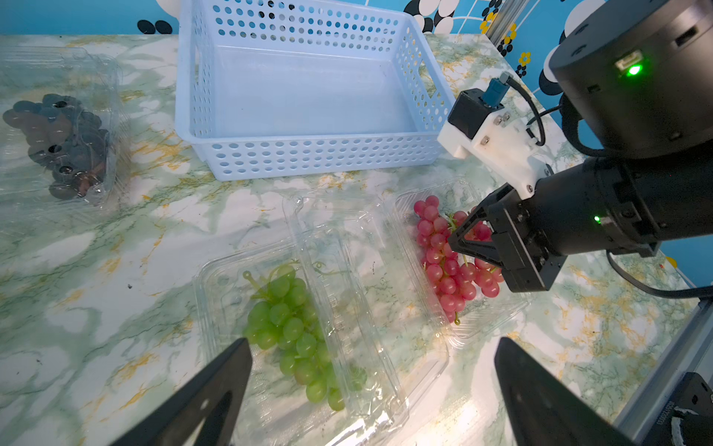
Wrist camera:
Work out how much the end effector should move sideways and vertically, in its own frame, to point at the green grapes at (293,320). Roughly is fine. Left: 0.07 metres; down: 0.10 metres
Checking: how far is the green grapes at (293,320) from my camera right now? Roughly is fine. 0.23 metres
